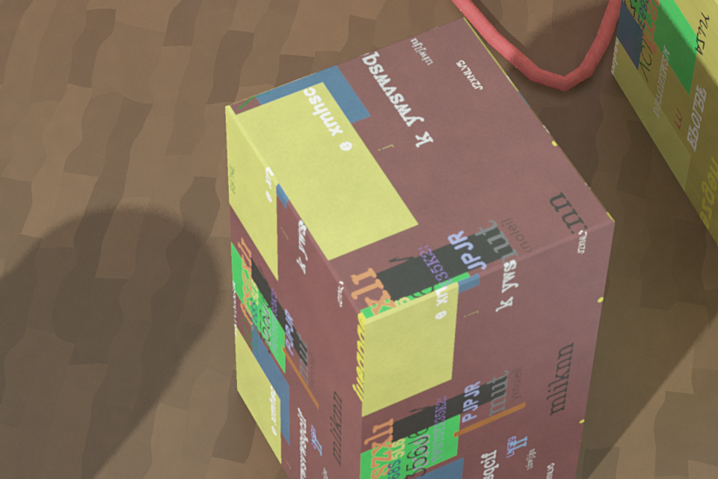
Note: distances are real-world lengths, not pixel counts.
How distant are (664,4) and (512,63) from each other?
74 millimetres

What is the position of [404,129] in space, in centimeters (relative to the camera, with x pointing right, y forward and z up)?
(1.2, 62.9, 2.8)

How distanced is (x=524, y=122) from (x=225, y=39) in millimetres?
214

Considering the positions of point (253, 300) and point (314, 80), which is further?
point (253, 300)

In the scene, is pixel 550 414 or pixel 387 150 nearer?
pixel 387 150

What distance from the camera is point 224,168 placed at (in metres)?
0.789

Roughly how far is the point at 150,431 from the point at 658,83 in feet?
0.642

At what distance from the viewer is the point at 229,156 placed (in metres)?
0.648

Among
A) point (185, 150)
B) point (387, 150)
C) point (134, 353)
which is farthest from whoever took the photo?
point (185, 150)

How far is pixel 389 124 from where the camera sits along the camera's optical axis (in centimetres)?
63.0

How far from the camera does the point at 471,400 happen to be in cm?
64.4

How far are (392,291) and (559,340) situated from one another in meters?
0.065

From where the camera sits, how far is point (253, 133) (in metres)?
0.628

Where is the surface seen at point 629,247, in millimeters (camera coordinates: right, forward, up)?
(85, 772, -2)

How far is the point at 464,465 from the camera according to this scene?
66.8cm

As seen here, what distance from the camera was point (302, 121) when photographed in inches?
24.81

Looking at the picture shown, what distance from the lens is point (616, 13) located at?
827 millimetres

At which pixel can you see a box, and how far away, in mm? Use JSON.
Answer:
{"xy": [413, 269], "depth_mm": 602}
